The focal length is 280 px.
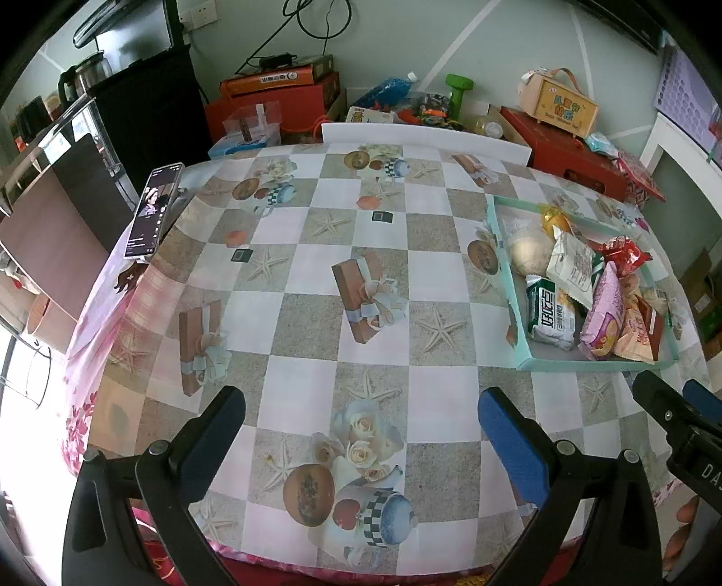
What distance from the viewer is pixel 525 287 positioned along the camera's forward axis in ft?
0.876

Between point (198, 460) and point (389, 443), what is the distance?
0.162 meters

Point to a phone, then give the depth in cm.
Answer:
[153, 212], 31.1 cm

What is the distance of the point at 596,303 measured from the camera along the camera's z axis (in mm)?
205

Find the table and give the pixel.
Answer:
(293, 325)

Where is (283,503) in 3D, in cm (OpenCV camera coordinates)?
(-6.0, 15.1, 17.2)

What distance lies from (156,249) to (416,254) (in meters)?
0.347

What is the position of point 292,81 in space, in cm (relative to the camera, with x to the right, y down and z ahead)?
(-14.6, -49.5, 43.4)

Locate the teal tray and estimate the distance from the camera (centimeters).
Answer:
(498, 253), 28.7 centimeters

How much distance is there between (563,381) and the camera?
0.705 ft

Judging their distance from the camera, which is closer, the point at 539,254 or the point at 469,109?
the point at 539,254

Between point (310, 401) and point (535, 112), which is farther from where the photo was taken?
point (535, 112)

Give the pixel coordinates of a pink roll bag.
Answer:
(602, 311)

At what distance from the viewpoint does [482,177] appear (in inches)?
14.77

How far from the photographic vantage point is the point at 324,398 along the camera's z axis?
0.716 ft

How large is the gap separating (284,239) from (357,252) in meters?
0.088

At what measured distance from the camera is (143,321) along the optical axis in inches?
8.81

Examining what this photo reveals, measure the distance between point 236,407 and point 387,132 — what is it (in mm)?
494

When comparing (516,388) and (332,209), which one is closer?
(516,388)

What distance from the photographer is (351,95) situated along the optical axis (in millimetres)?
597

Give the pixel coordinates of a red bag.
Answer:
(622,255)

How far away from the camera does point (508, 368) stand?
22.6 centimetres
